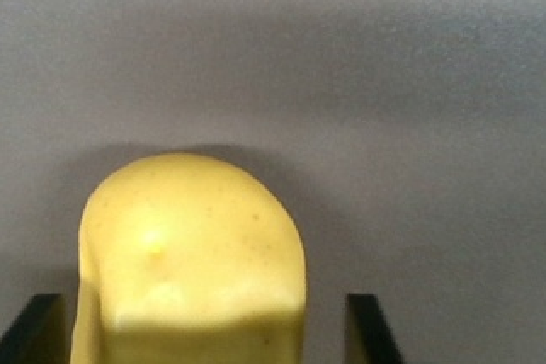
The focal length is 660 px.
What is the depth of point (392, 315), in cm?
18.5
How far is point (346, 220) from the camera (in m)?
0.181
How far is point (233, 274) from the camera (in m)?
0.138
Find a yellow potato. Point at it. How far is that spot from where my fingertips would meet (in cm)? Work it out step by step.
Where the fingertips would meet: at (205, 351), depth ≈ 16.4 cm
Yellow potato: at (186, 342), depth ≈ 13.6 cm
Forward = object depth - fingertip depth = 13.6 - 16.4 = -2.8 cm
Right of the fingertips ≈ -0.2 cm
Down from the fingertips ≈ -1.3 cm
Straight-line distance = sqrt(forward^2 + right^2 + down^2) = sqrt((-2.8)^2 + (-0.2)^2 + (-1.3)^2) = 3.1 cm
